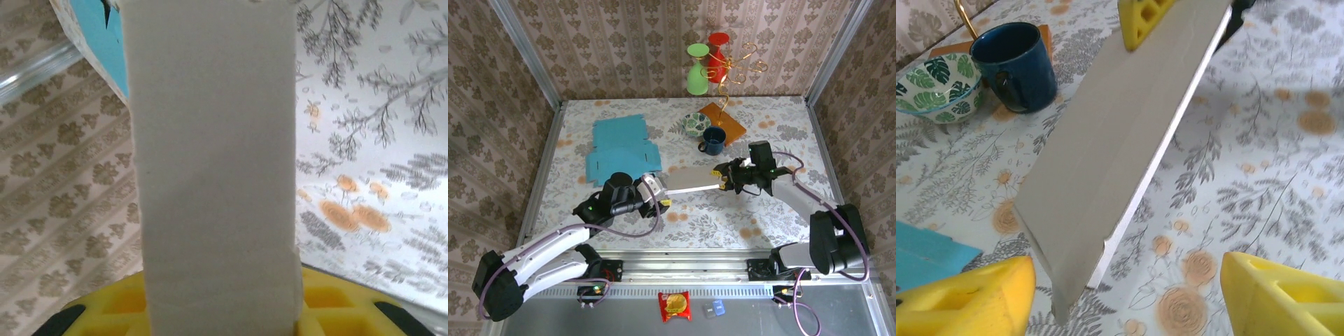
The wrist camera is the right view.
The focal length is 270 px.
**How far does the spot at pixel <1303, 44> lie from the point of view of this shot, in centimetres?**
39.3 cm

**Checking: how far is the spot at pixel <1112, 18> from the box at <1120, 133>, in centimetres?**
42.7 cm

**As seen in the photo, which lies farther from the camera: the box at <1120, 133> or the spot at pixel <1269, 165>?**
the spot at pixel <1269, 165>

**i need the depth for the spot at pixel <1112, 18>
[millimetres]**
500 mm

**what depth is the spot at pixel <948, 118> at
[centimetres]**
34.9 cm

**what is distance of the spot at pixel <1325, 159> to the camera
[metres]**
0.285 m

